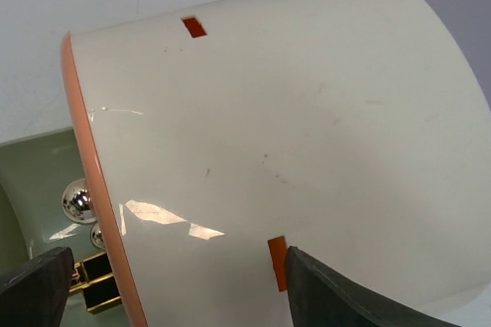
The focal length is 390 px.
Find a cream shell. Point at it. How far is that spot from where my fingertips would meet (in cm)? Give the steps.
Where the fingertips would meet: at (178, 257), depth ≈ 14.9 cm
Cream shell: at (304, 139), depth ≈ 15.1 cm
Forward = object depth − fingertip depth = 15.1 − 14.9 = 0.2 cm
Right of the fingertips ≈ 4.9 cm
Down from the fingertips ≈ -4.6 cm
Straight-line distance = √(forward² + right² + down²) = √(0.2² + 4.9² + (-4.6)²) = 6.7 cm
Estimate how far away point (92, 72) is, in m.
0.153
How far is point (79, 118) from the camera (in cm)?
14.8
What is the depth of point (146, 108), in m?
0.149
